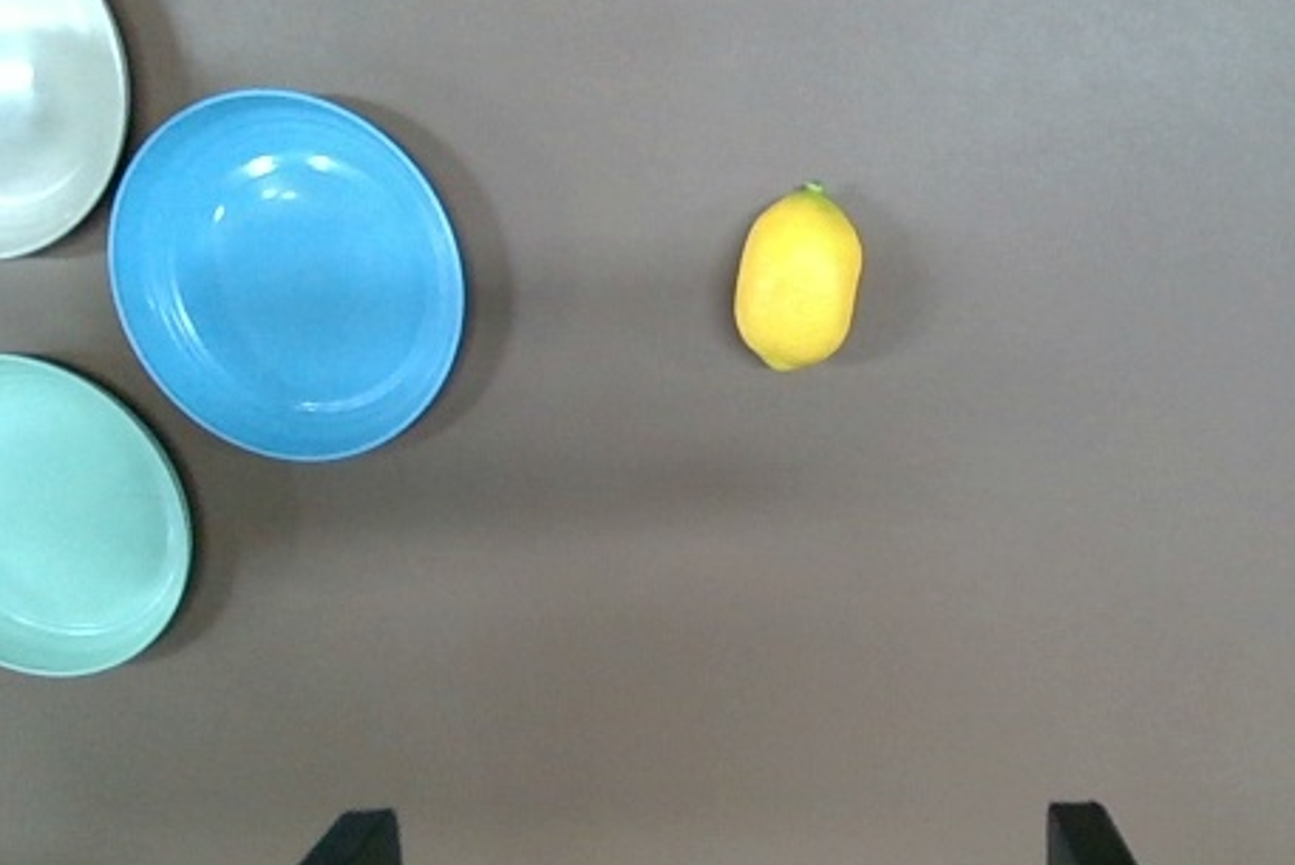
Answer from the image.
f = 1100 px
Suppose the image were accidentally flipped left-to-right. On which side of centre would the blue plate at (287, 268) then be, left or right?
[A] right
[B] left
[A]
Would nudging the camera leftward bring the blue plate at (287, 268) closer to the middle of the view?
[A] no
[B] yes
[B]
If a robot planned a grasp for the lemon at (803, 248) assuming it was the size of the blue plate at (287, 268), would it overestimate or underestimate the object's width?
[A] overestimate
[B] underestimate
[A]
